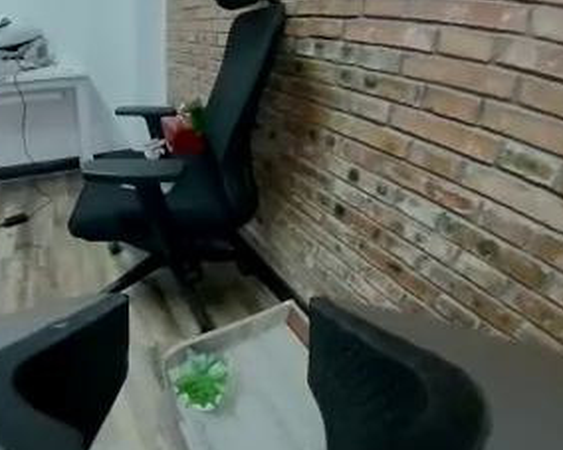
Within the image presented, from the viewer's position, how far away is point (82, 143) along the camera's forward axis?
130.2 cm

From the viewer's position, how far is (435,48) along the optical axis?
521 mm

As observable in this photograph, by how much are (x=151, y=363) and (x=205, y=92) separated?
1.152m

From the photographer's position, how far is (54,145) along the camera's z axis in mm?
1578

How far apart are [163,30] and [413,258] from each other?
183.5 centimetres

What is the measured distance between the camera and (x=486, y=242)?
0.576 meters

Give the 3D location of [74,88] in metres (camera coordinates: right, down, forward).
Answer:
(-0.959, -0.609, 1.088)

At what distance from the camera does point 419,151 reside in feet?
2.067

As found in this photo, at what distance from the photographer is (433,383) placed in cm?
5.9

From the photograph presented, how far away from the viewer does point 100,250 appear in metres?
1.253

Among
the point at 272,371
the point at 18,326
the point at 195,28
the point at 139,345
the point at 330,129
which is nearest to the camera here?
the point at 18,326

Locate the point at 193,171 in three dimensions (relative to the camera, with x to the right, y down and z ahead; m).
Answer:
(-0.314, -0.186, 1.034)

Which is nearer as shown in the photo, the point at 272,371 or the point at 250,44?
the point at 272,371

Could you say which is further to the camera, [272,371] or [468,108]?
[272,371]

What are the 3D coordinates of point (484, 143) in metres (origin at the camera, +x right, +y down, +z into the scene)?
(0.389, -0.133, 0.521)

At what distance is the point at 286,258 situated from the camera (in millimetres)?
1130

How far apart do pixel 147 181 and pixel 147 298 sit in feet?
2.192

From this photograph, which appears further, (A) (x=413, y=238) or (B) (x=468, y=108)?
(A) (x=413, y=238)

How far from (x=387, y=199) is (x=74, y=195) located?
170.7 cm

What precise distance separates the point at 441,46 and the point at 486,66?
0.100m

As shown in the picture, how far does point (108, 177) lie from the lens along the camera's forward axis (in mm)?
572

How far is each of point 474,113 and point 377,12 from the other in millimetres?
310

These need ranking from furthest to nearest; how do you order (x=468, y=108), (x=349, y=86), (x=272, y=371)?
(x=349, y=86) > (x=272, y=371) > (x=468, y=108)
